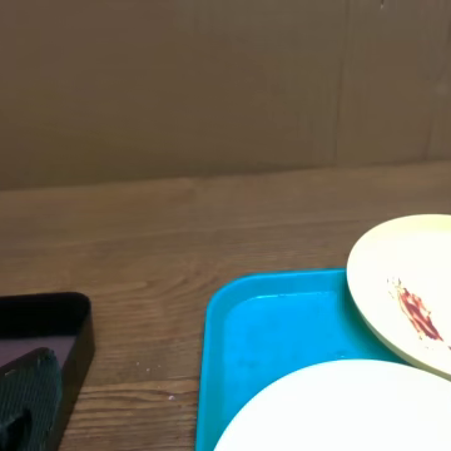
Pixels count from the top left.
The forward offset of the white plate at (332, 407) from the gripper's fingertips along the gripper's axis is 0.114 m.
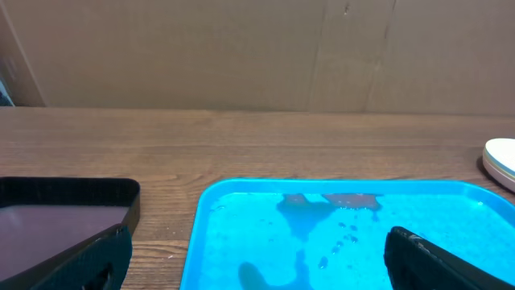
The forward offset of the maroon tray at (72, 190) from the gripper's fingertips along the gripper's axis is 0.187 m.
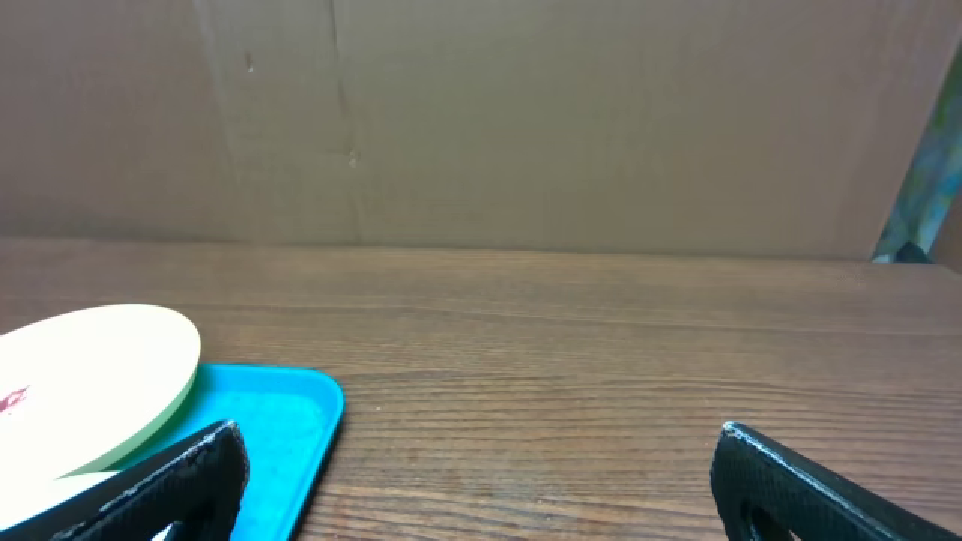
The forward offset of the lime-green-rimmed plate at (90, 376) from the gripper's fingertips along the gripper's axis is 0.233 m.
